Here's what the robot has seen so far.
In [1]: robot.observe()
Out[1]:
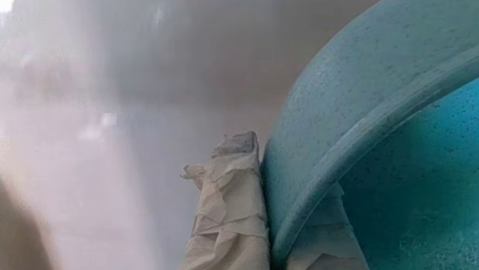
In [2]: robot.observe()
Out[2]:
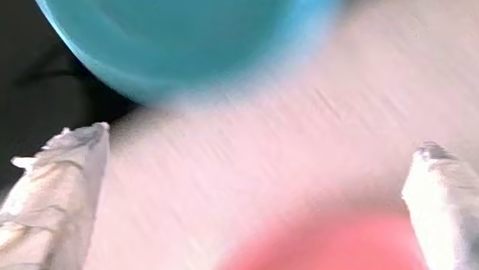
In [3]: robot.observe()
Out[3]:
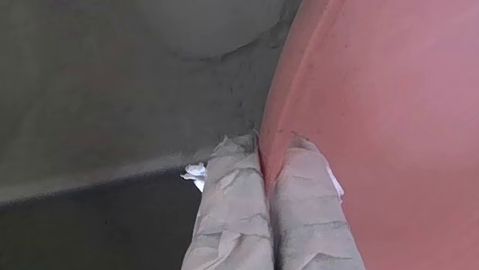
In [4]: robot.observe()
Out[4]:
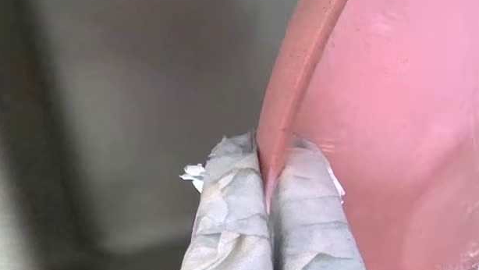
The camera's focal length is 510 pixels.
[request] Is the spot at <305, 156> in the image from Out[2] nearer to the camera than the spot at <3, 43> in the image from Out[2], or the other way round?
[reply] The spot at <3, 43> in the image from Out[2]
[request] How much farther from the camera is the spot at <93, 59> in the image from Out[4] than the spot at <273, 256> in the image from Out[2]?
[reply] 0.102m
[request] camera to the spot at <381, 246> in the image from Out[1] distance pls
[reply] Approx. 0.189m
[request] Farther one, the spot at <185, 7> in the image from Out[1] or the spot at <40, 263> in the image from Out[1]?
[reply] The spot at <40, 263> in the image from Out[1]
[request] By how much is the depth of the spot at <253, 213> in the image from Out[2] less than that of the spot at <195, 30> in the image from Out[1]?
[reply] 0.089m
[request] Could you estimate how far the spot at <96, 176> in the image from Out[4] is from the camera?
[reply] Approx. 0.420m
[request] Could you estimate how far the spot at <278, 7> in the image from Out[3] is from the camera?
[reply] Approx. 0.470m
